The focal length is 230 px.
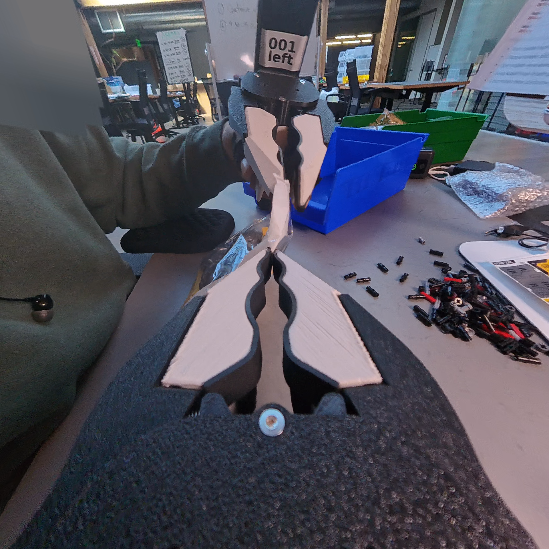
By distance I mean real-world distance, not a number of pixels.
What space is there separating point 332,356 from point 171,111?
6369 mm

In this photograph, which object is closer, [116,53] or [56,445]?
[56,445]

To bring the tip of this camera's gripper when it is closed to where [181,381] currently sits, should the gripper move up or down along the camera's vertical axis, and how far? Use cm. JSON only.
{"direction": "down", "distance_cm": 4.4}

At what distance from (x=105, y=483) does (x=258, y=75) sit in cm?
28.1

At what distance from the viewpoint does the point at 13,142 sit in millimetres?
217

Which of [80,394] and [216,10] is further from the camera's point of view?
[216,10]

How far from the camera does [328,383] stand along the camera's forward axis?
0.064 m

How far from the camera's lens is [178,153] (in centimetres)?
33.7

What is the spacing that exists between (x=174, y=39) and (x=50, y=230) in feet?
8.198

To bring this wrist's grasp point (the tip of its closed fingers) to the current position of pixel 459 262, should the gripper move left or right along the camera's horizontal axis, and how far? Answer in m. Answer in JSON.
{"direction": "right", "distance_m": 0.241}

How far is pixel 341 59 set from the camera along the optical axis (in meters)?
4.671

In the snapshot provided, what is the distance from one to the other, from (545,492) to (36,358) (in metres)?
0.349

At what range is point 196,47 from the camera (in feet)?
15.297

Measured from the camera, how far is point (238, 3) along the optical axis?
1.752m

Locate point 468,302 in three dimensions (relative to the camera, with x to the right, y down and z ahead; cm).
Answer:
(19.8, 2.9, 23.5)

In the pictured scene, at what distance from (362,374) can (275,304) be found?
198 mm

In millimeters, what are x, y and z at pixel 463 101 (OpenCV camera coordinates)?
(3674, -3362, 4480)

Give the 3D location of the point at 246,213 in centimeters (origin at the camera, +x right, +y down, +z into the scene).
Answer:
(-5.5, -12.1, 45.6)

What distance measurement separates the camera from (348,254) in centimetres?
32.9

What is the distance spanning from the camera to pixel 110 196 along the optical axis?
0.344 meters

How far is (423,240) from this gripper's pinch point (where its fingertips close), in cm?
28.6

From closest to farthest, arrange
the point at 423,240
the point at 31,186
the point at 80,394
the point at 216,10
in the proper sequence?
the point at 80,394
the point at 31,186
the point at 423,240
the point at 216,10

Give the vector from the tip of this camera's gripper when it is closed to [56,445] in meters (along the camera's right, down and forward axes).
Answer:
(-0.159, 0.139, 0.015)

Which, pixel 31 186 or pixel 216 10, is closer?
pixel 31 186

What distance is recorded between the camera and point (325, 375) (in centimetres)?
6.6

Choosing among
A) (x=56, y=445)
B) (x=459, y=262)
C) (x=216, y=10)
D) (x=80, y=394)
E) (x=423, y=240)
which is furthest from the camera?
(x=216, y=10)

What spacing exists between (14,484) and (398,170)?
587mm
